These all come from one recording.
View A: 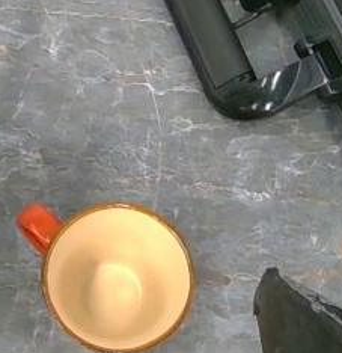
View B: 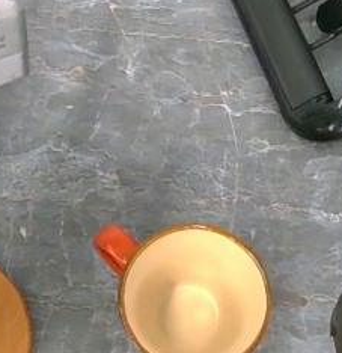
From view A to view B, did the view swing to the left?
yes
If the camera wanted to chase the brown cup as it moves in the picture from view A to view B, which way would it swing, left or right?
right
